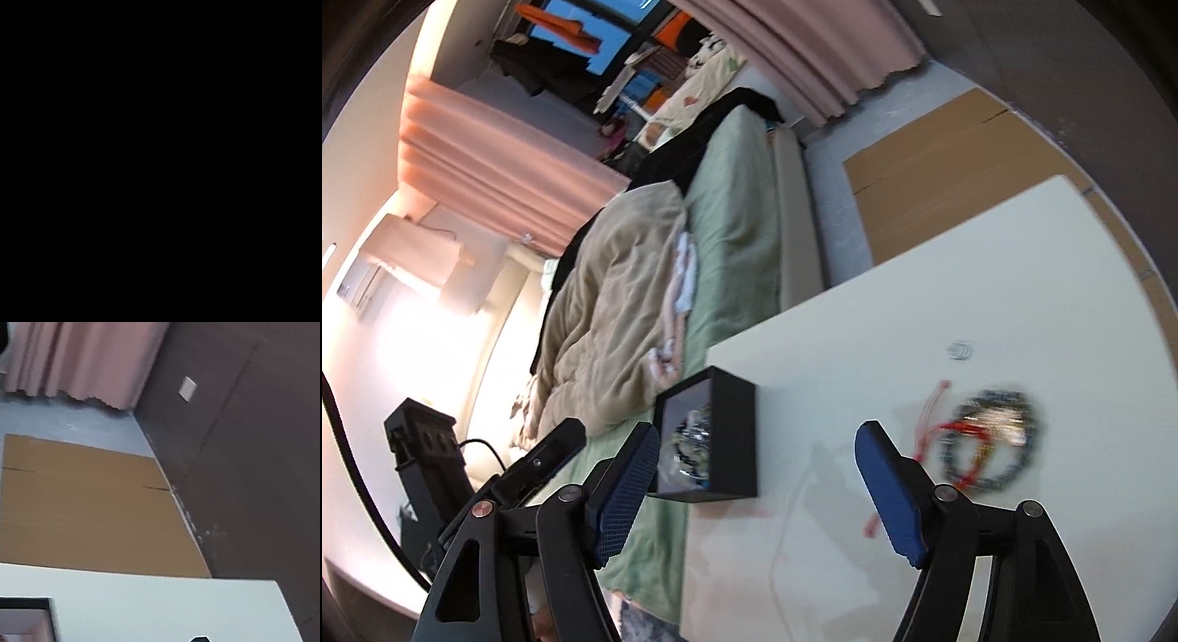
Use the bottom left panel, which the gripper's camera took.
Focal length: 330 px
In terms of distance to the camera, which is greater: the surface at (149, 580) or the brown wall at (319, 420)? brown wall at (319, 420)
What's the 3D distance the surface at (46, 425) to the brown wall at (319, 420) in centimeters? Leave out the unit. 110.5
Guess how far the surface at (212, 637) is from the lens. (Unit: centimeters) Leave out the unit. 33.3
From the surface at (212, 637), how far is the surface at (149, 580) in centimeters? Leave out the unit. 9.6
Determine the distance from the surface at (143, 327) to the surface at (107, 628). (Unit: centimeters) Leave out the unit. 148.0
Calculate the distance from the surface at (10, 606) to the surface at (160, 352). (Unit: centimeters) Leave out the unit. 165.4
